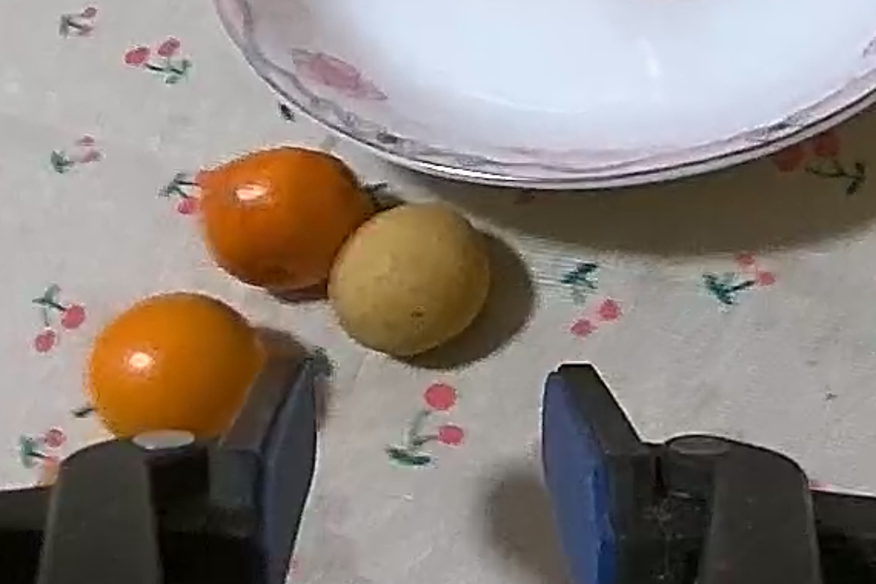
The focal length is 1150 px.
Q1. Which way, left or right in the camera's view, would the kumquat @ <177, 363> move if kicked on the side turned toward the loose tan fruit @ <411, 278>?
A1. Left.

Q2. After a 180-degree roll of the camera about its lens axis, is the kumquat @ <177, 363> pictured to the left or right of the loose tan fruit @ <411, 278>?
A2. Right.

